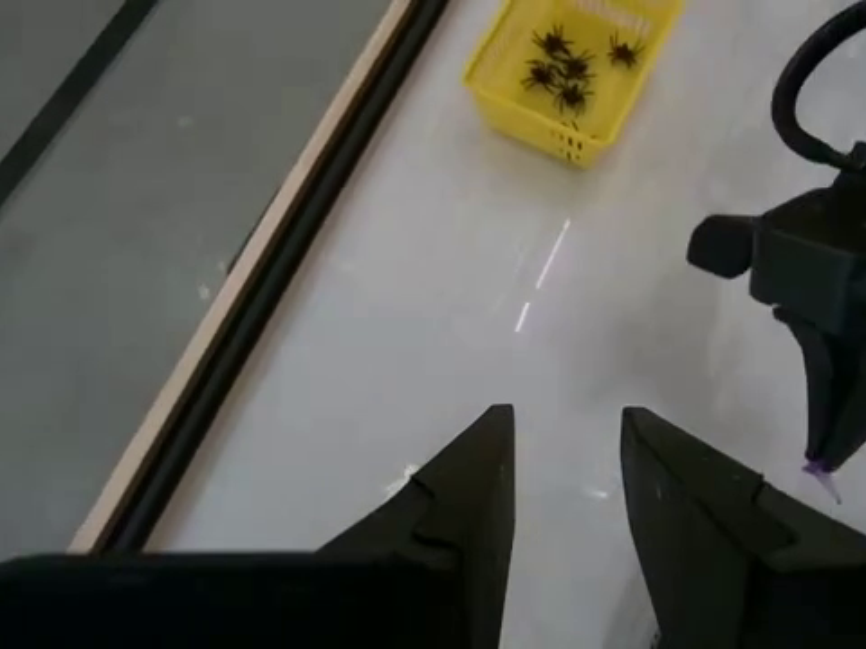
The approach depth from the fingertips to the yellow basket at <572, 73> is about 15.8 inches.
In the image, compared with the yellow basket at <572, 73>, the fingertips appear lower.
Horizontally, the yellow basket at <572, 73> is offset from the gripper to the right.
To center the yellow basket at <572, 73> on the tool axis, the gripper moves 1.2 inches right and 3.5 inches up.
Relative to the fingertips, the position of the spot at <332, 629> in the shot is lower.
